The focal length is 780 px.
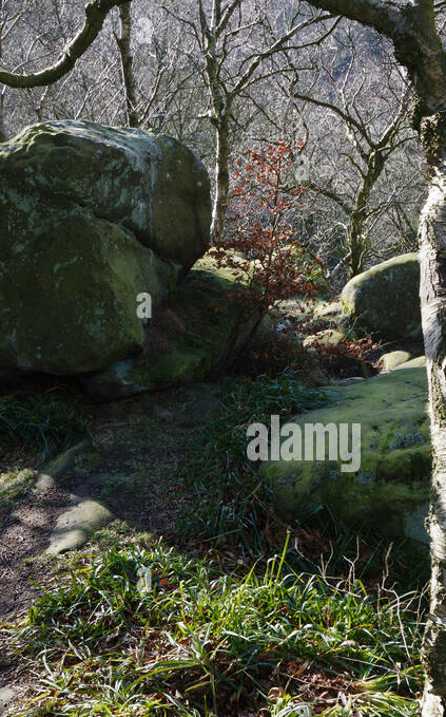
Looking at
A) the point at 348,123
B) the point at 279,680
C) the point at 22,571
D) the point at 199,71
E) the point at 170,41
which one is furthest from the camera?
the point at 170,41

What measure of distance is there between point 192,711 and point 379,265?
672 cm

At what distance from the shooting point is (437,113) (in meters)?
2.71

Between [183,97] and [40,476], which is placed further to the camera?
[183,97]

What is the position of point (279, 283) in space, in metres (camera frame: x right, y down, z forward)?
(0.54, -0.67, 7.45)

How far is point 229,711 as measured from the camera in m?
3.68

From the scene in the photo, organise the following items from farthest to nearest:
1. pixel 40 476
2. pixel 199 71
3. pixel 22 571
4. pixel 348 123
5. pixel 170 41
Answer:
pixel 170 41
pixel 199 71
pixel 348 123
pixel 40 476
pixel 22 571

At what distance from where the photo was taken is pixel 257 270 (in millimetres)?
7562

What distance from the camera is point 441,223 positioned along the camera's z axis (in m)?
2.64

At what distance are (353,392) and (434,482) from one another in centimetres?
394

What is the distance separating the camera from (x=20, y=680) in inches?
167

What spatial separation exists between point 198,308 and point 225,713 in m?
4.54

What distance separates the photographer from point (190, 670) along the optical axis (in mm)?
3883

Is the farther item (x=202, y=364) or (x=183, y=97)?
(x=183, y=97)

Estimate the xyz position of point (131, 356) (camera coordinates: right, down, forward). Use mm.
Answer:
(-775, 5, 6906)

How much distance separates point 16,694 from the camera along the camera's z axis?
13.5 ft

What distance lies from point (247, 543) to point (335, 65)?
541 inches

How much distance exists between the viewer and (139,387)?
689cm

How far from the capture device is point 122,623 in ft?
14.3

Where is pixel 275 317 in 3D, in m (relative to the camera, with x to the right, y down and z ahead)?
(0.53, -0.39, 7.91)

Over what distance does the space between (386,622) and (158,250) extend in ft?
14.1

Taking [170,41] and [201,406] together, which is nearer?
[201,406]

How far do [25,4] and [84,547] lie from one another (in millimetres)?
11869
